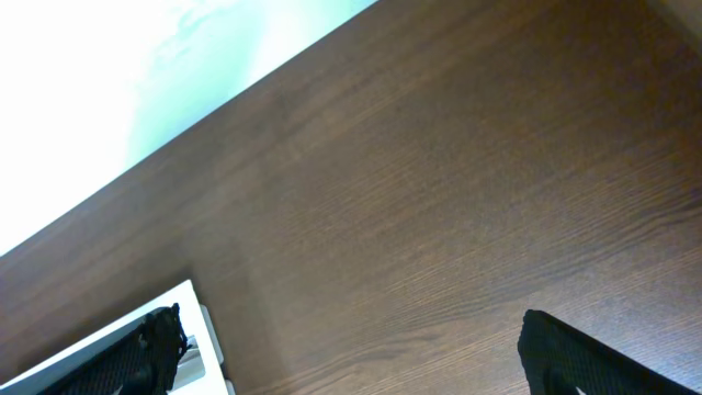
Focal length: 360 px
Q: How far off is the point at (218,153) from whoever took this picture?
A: Approx. 53.0 centimeters
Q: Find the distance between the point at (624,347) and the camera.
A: Approx. 33.9 centimeters
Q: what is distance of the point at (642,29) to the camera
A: Approx. 39.0 centimeters
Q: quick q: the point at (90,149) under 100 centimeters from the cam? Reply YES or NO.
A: YES
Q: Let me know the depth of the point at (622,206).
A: Approx. 36.2 centimeters
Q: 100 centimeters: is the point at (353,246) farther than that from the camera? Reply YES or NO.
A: NO
